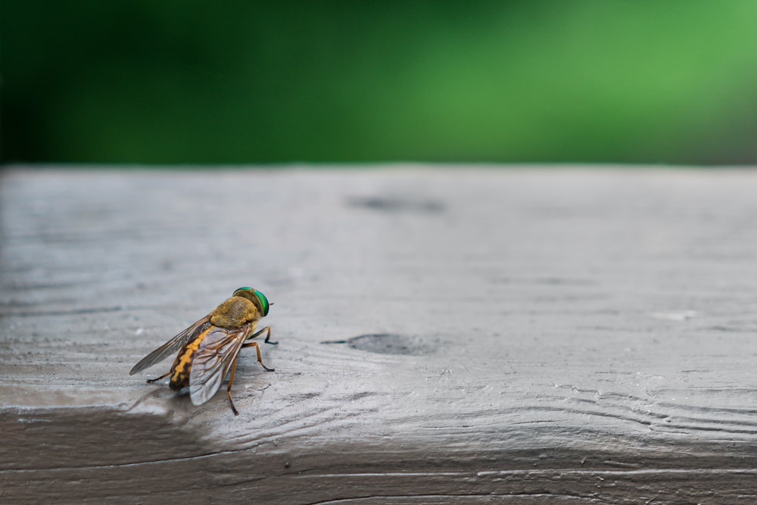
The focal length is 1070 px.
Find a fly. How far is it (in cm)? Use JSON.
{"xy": [213, 347], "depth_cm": 9.4}
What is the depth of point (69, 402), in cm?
8.2
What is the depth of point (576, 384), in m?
0.09
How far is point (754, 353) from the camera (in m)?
0.10
